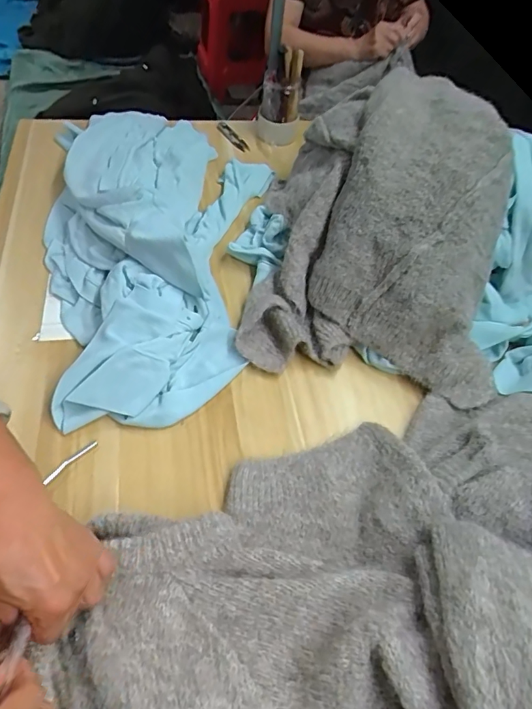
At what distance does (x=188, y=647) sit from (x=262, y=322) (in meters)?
0.395

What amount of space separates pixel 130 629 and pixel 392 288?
0.464 metres

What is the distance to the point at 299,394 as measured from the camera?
597 millimetres

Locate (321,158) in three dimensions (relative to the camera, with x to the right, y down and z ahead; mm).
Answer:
(87, -308, 725)

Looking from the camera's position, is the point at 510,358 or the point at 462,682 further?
the point at 510,358

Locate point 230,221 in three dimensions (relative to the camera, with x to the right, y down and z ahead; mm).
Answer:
(-62, -230, 802)

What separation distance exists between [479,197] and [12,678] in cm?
65.0

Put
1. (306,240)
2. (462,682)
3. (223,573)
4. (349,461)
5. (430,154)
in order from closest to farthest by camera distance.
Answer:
(462,682), (223,573), (349,461), (430,154), (306,240)

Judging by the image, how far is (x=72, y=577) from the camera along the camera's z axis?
0.341 meters

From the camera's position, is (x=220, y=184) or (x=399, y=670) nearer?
(x=399, y=670)

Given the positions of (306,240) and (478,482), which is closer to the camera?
(478,482)

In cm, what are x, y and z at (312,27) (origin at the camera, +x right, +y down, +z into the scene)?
(12.0, -84.1, 118.6)

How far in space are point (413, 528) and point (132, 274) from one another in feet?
1.500

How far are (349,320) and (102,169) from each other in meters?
0.472

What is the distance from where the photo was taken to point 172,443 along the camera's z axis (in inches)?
21.62

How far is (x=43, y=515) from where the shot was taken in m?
0.342

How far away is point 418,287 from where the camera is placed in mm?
579

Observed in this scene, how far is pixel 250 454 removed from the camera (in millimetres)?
543

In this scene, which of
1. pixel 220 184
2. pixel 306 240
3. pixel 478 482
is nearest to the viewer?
pixel 478 482

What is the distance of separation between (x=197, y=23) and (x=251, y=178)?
1936mm

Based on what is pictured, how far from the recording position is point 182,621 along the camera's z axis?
1.280 feet

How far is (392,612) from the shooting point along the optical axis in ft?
1.238

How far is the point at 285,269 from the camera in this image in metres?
0.670
